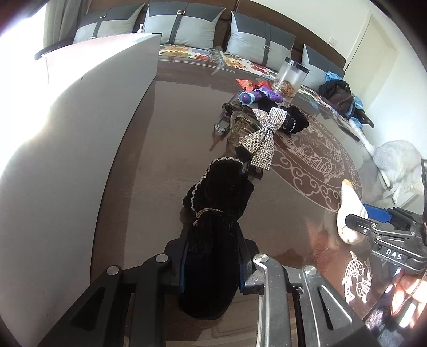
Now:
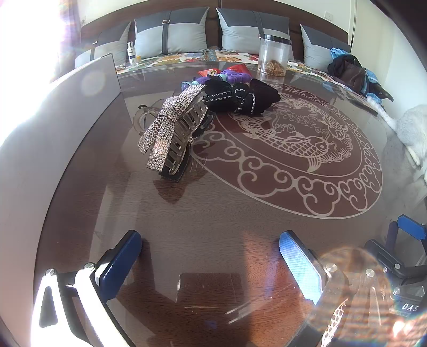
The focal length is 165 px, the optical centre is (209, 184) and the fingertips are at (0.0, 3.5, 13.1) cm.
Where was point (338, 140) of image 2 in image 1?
[336, 161]
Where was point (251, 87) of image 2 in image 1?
[293, 113]
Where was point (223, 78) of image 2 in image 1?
[268, 97]
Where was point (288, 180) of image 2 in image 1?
[317, 186]
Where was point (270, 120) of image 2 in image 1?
[298, 140]
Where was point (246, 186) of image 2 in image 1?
[298, 188]
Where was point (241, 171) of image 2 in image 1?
[293, 177]
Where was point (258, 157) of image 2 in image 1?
[299, 168]
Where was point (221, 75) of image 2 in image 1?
[265, 92]
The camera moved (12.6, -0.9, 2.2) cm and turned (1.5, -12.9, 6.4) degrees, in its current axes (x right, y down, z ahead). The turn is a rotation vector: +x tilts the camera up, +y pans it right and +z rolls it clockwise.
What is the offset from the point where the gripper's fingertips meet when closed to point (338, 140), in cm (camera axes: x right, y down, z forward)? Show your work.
In image 1: (336, 161)
Lens distortion: too large to triangulate
Depth ≈ 18.8 cm
Right of the camera ≈ 19.8 cm
Down from the camera ≈ -6.9 cm
Offset = (right, down, depth) - fingertips = (19.8, -6.9, 18.8) - (0.0, 3.5, 13.1) = (19.8, -10.4, 5.7) cm
Between the fingers? no
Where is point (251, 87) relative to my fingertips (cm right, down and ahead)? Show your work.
In image 1: (293, 113)
Lens distortion: too large to triangulate
Depth ≈ 18.4 cm
Right of the camera ≈ 5.6 cm
Down from the camera ≈ -12.9 cm
Offset = (right, down, depth) - fingertips = (5.6, -12.9, 18.4) - (0.0, 3.5, 13.1) = (5.6, -16.4, 5.3) cm
Between the fingers? no
